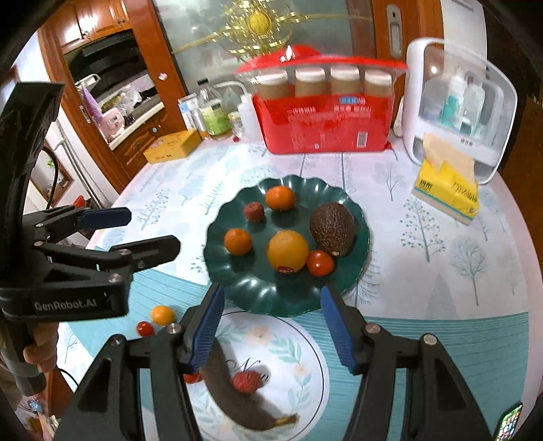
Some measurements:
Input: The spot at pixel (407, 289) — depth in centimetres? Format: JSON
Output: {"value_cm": 23.0}
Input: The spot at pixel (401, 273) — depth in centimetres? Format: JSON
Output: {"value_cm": 24.5}
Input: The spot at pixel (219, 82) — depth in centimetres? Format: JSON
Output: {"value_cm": 51.4}
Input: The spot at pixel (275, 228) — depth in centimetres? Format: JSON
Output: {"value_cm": 32.3}
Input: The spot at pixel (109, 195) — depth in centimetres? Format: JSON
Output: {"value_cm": 119.1}
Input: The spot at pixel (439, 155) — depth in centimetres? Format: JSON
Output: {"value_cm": 25.8}
